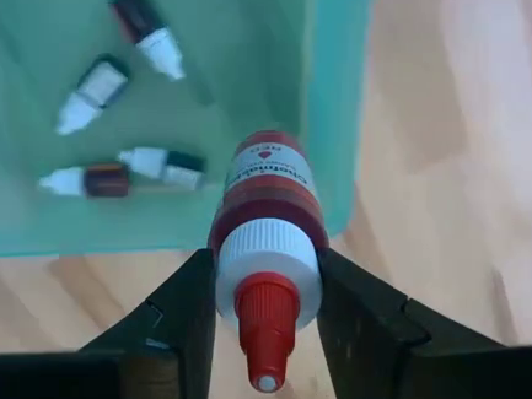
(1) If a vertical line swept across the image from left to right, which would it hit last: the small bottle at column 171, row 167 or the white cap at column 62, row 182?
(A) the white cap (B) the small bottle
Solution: B
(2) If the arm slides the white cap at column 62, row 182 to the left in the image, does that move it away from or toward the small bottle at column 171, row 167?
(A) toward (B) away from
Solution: B
